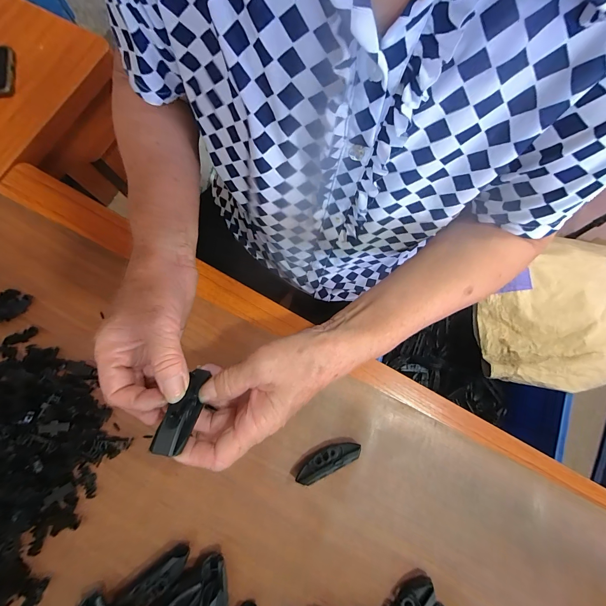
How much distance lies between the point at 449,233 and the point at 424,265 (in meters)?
0.044

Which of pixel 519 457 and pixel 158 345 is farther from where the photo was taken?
pixel 519 457

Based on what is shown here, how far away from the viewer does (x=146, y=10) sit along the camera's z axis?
0.213m

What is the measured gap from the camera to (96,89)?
1.444ft

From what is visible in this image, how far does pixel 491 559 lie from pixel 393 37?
17.70 inches

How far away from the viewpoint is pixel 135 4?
209 mm

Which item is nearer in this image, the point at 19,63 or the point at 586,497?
the point at 586,497

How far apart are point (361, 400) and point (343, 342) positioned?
0.137m

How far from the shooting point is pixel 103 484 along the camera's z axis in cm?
30.8

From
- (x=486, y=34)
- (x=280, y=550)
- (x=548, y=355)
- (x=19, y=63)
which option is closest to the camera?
(x=486, y=34)

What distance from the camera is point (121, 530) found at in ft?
0.982

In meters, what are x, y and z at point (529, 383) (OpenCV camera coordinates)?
(0.467, 0.165, 0.620)

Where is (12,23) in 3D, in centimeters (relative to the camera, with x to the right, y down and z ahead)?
(-41.7, -40.2, 43.2)

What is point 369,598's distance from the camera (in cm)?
29.3

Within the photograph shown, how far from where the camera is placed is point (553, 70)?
16.2cm

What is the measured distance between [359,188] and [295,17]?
0.400 ft

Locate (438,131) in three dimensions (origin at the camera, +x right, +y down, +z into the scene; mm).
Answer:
(89, -113, 198)

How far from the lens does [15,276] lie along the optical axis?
13.78 inches

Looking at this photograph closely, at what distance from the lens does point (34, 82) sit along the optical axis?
41.5cm

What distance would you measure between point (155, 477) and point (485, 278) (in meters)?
0.374

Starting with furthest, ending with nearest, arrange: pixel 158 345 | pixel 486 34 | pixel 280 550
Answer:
pixel 280 550, pixel 158 345, pixel 486 34

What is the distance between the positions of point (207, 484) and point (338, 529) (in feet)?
0.463

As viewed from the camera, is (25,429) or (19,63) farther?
(19,63)
